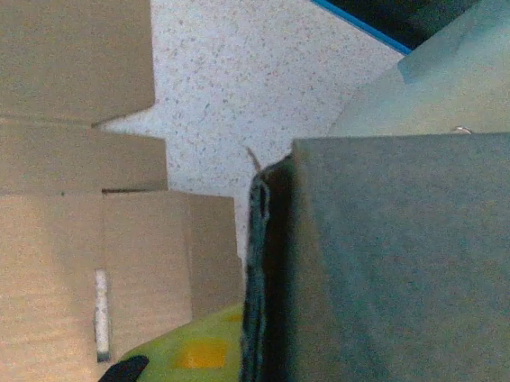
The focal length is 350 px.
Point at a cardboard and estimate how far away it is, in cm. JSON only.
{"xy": [26, 159], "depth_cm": 23.1}
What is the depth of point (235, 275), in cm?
28.0
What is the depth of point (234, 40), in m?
0.337
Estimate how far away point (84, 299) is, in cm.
22.8
